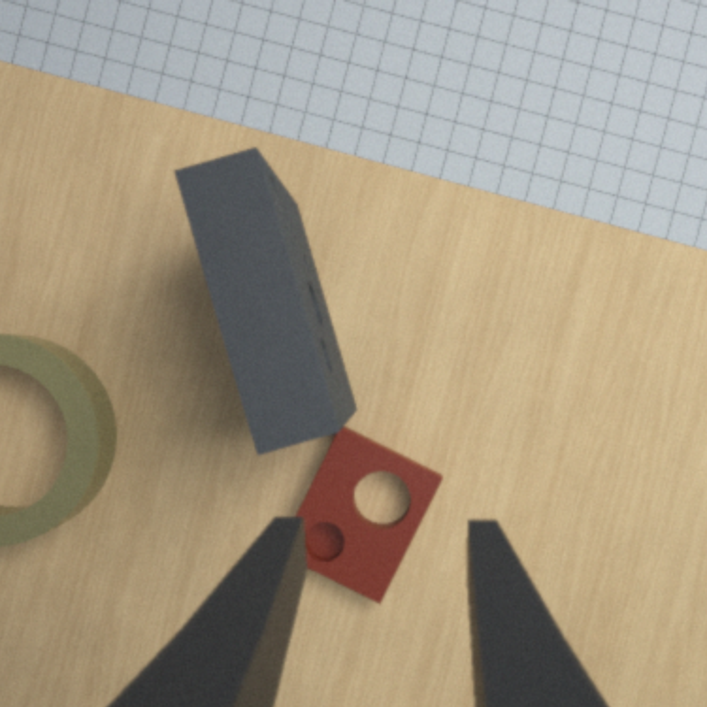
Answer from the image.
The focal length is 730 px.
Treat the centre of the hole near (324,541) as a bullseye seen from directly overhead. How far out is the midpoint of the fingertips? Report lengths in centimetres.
Around 6.6 centimetres.
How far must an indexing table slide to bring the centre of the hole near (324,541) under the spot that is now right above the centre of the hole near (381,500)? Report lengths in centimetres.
Around 3.6 centimetres.
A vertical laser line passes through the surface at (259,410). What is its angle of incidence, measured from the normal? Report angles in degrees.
Around 0 deg.
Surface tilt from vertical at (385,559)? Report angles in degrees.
Around 90 deg.
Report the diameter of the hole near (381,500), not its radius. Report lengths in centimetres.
Around 3.0 centimetres.
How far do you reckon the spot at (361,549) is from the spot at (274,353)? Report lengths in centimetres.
Around 14.0 centimetres.
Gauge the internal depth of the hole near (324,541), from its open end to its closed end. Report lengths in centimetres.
Around 1.0 centimetres.
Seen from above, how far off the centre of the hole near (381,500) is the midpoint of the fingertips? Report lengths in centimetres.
Around 3.4 centimetres.
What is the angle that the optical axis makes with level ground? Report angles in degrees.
Around 86 deg.
